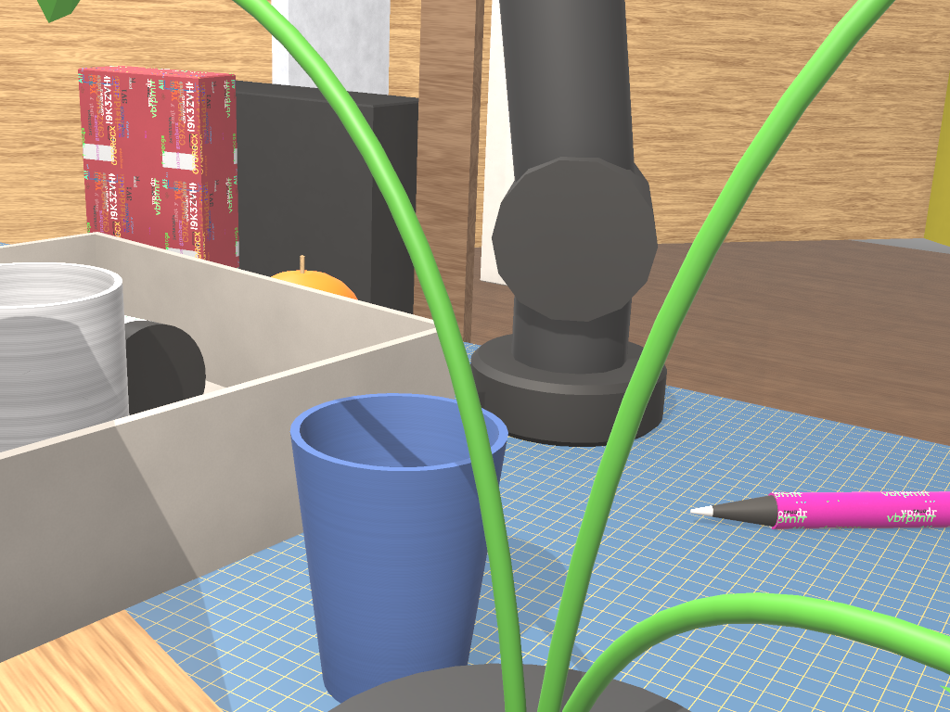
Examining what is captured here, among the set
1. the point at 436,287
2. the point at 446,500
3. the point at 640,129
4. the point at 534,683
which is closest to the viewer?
the point at 436,287

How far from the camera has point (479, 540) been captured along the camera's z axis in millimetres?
382

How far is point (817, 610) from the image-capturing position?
142 millimetres

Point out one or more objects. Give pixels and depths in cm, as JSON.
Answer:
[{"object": "cup", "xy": [391, 534], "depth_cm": 36.3}]

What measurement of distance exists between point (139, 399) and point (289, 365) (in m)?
0.12

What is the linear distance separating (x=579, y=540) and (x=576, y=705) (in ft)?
0.09

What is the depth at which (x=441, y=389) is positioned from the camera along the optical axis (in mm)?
575

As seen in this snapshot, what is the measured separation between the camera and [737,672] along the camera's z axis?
0.43 m

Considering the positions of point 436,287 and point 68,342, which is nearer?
point 436,287

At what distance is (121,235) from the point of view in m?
0.75

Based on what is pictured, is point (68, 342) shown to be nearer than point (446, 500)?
No

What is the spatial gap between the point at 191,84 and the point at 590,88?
24.9 centimetres

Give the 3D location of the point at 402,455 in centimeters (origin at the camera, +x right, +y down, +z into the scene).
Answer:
(-2.6, 3.6, 42.4)

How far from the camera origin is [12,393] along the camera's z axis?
45.3 centimetres

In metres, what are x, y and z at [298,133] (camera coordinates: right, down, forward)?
(-0.375, -0.471, 2.497)

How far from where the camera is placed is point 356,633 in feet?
1.25

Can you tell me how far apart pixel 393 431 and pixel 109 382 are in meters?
0.13

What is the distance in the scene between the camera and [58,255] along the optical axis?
0.73 metres
